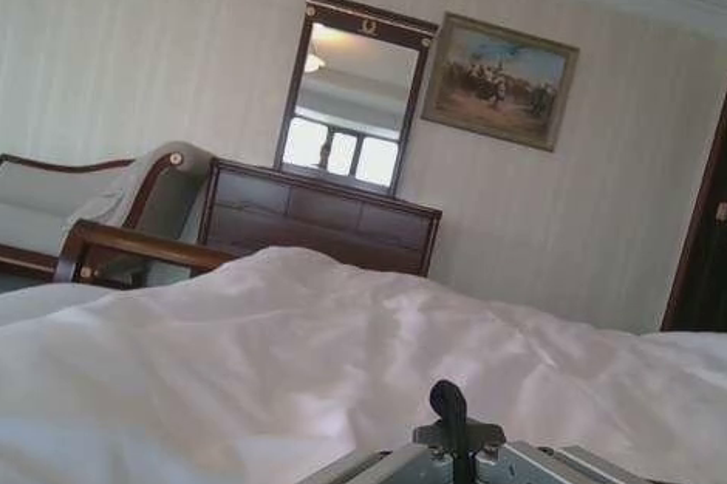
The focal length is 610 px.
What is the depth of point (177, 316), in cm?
49.9
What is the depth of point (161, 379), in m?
0.33
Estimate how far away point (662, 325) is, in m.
3.79
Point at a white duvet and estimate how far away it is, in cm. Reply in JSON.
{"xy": [102, 435], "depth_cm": 24.6}
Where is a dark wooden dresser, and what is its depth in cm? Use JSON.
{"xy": [257, 209], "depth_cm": 301.1}
